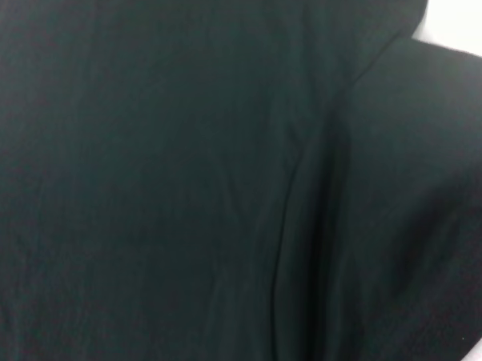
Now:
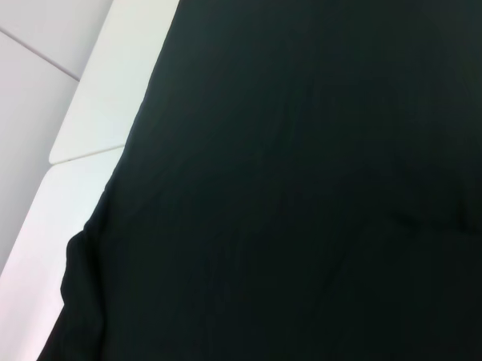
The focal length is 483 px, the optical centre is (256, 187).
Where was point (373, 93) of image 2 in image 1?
out of view
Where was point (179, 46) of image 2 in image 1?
out of view
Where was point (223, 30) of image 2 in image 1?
out of view
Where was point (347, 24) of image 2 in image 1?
out of view
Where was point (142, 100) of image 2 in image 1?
out of view
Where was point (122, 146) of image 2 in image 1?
out of view
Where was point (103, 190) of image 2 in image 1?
out of view
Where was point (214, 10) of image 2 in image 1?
out of view
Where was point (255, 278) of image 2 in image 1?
[91, 135]
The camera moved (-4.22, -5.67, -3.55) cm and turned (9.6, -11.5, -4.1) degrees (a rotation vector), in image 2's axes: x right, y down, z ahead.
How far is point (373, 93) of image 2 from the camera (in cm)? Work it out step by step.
Match in image 1: out of view, so can't triangulate
Estimated depth ≈ 38.8 cm
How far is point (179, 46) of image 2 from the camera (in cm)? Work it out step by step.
Match in image 1: out of view, so can't triangulate
Estimated depth ≈ 66.1 cm
